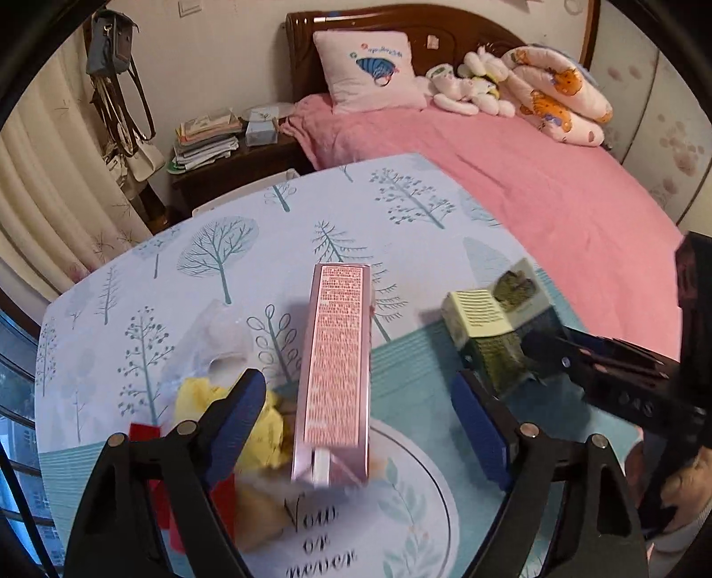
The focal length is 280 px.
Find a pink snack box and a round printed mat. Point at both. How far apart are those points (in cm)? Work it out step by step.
Pink snack box: pixel (334, 369), depth ≈ 14.3 cm
Round printed mat: pixel (400, 524), depth ≈ 13.4 cm
Difference in the image plane ≈ 11.8 cm
Depth difference = 14.3 - 13.4 = 0.9 cm
Distance = √(difference in the image plane² + depth difference²) = √(11.8² + 0.9²) = 11.8 cm
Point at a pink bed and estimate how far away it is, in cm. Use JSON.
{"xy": [534, 187], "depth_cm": 56.8}
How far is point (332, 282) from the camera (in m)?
0.17
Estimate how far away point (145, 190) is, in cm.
75.5
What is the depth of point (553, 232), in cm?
47.7
